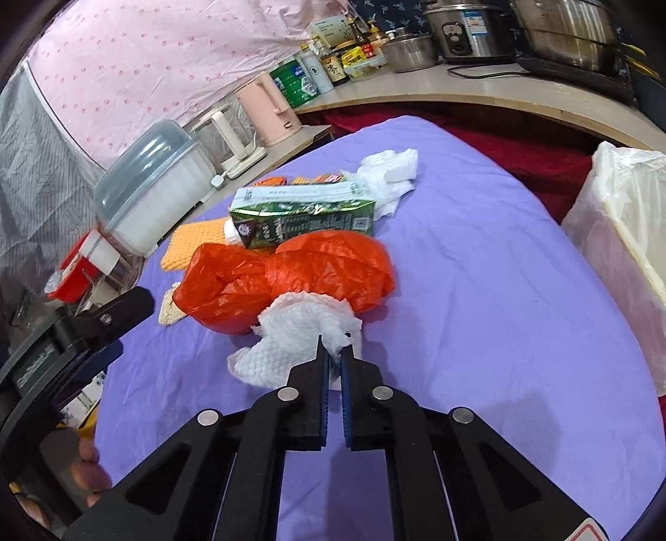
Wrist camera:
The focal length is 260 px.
Q1. If I'm looking through this camera, how far away is the spot at pixel 172,334?
(A) 27.4 centimeters
(B) 48.7 centimeters
A1. A

Q2. In the actual world, the spot at pixel 413,414 is how far from the spot at pixel 387,433?
A2. 0.9 centimeters.

Q3. Is the spot at pixel 326,328 further back in the scene than the spot at pixel 130,267?
(A) No
(B) Yes
A3. A

Q4. What distance is the spot at pixel 416,77 from the camera at?
(A) 32.5 centimeters
(B) 49.4 centimeters
(C) 75.0 centimeters
(D) 21.4 centimeters
A4. B

Q5. Using depth, how far is the spot at pixel 326,328 from the spot at pixel 130,267?
(A) 157.5 centimeters
(B) 76.0 centimeters
A5. B

Q6. Quick one: depth of the spot at pixel 387,433?
(A) 3.0 centimeters
(B) 6.5 centimeters
A6. B

Q7. Going by depth from the camera, is the spot at pixel 413,414 the nearer one relative to the spot at pixel 504,375?
(A) Yes
(B) No
A7. A

Q8. Estimate the real-world distance between the spot at pixel 416,77 and the spot at pixel 172,334.
(A) 76.2 centimeters
(B) 236.3 centimeters
(C) 134.2 centimeters
(D) 43.2 centimeters
A8. A

